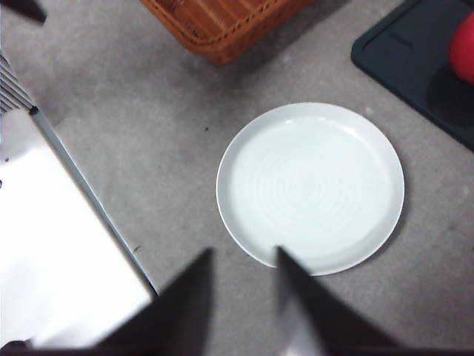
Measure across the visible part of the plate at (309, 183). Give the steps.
Physical span ≈ 18.5 cm
Opposite edges: (219, 169), (402, 205)
Apparent span = sqrt((402 - 219)^2 + (205 - 169)^2) = 187 px
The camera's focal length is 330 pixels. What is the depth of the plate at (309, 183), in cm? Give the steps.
Distance = focal length * physical span / apparent span = 330 * 18.5 / 187 = 32.6 cm
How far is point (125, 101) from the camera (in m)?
0.45
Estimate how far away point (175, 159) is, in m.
0.40
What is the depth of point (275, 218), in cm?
34.4
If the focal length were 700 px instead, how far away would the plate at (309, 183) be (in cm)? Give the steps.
Distance = focal length * physical span / apparent span = 700 * 18.5 / 187 = 69.3 cm
